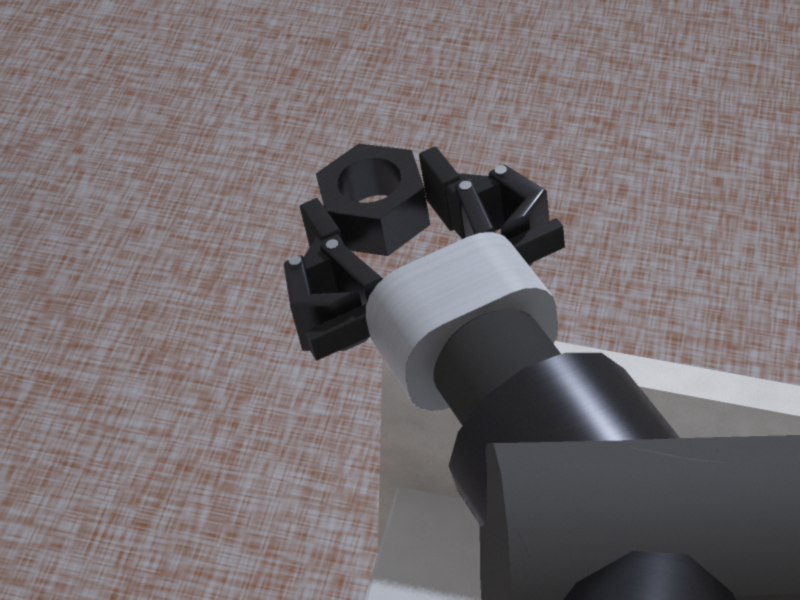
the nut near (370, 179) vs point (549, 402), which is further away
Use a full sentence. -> Ranking the nut near (370, 179) and point (549, 402) by depth, the farther comes out as the nut near (370, 179).
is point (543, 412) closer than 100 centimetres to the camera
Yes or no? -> yes
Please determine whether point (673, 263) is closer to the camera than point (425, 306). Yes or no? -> no
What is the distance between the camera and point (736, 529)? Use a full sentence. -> Looking through the camera, point (736, 529) is about 47.9 centimetres away.
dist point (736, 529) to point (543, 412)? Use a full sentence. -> The estimated distance from point (543, 412) to point (736, 529) is 7.5 centimetres.
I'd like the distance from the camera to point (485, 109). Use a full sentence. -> From the look of it, point (485, 109) is 215.5 centimetres from the camera.
